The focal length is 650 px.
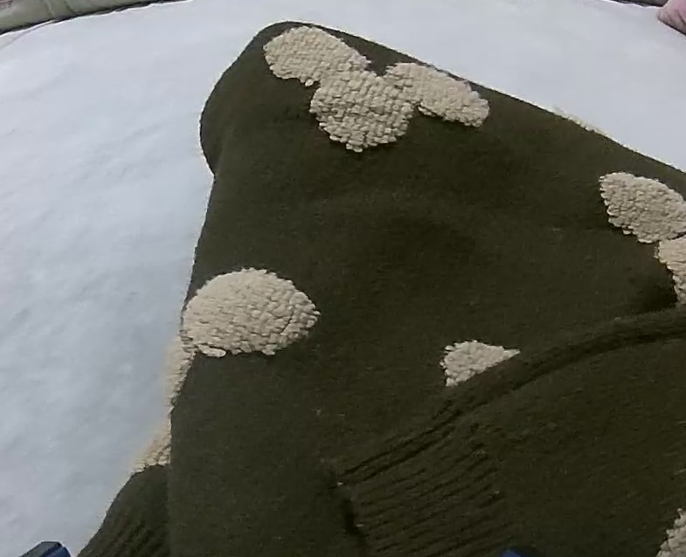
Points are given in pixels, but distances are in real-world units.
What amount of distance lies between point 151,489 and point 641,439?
0.563ft

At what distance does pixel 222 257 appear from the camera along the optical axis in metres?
0.254

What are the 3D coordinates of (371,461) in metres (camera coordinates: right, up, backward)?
(0.009, -0.057, -0.199)

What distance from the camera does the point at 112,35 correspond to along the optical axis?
0.812 meters

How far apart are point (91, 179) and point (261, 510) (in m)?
0.354

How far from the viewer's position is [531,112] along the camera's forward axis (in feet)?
1.023

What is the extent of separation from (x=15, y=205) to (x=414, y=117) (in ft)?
1.064

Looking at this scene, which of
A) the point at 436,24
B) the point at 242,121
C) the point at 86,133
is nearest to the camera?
the point at 242,121

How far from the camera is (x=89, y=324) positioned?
0.333 meters

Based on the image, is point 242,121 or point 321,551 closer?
point 321,551

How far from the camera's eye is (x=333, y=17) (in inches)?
30.83

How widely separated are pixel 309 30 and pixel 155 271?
162 millimetres

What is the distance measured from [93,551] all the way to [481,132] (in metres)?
0.238

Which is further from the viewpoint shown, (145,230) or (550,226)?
(145,230)

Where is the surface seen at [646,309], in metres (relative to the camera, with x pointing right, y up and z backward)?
(0.127, -0.009, -0.253)

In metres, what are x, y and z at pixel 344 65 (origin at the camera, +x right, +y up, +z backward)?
(0.002, 0.098, -0.287)

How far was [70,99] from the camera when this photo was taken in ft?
2.040

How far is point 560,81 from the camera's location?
1.970ft

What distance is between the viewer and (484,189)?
0.931 ft

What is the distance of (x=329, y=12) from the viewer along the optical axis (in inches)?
31.52

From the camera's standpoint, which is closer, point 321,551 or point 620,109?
point 321,551

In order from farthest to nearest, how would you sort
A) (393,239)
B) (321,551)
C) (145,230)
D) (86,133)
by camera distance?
1. (86,133)
2. (145,230)
3. (393,239)
4. (321,551)

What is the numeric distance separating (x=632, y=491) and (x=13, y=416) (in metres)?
0.270
